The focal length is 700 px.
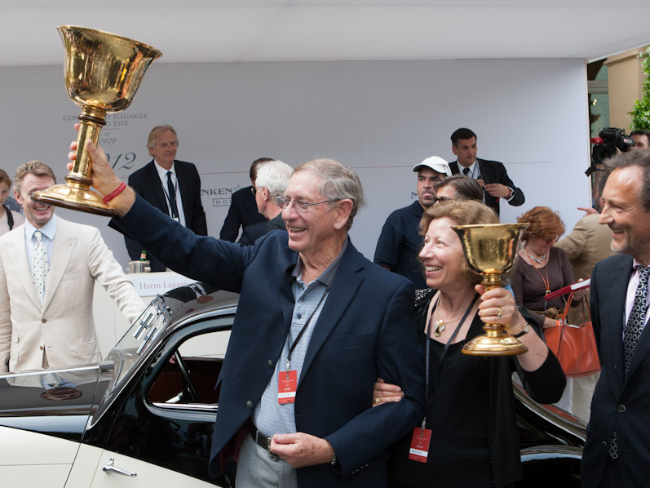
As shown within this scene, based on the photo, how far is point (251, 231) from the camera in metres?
5.01

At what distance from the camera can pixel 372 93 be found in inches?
310

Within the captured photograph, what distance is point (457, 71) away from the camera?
7.99 meters

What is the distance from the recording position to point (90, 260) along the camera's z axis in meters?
3.67

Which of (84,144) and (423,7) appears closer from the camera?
(84,144)

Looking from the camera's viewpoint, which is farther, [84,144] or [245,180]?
[245,180]

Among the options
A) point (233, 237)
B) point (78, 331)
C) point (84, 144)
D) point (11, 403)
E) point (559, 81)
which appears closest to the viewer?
point (84, 144)

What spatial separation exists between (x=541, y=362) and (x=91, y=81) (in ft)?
5.03

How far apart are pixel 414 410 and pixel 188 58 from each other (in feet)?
19.2

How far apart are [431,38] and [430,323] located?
16.8 ft

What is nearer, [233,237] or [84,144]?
[84,144]

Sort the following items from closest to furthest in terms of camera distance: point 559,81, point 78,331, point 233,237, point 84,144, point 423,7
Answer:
1. point 84,144
2. point 78,331
3. point 423,7
4. point 233,237
5. point 559,81

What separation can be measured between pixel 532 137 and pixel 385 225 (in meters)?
4.22

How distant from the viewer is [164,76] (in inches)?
291

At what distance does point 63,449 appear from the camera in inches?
98.3

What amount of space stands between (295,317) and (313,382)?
0.73ft

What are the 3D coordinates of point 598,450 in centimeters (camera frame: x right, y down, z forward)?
(87, 66, 227)

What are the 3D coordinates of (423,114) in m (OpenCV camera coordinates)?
(1.11, -1.46, 7.98)

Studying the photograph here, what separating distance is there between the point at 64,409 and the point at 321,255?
46.7 inches

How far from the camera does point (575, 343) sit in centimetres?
413

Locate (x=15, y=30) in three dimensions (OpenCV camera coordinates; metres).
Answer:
(-2.53, -1.74, 5.69)

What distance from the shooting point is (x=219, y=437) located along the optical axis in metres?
2.15

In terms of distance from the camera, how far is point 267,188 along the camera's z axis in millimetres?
4161
